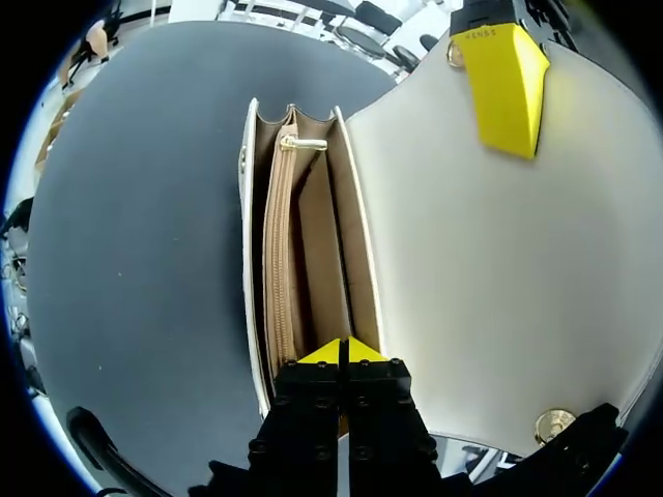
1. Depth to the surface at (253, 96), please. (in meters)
Close to 0.225 m.
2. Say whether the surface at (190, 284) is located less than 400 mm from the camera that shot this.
Yep.
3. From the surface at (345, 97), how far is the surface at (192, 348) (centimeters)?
43.5 cm
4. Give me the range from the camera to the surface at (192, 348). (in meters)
I'd estimate 0.154 m.
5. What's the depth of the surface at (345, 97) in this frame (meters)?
0.323 m from the camera.
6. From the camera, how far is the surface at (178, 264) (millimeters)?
161 mm or so.
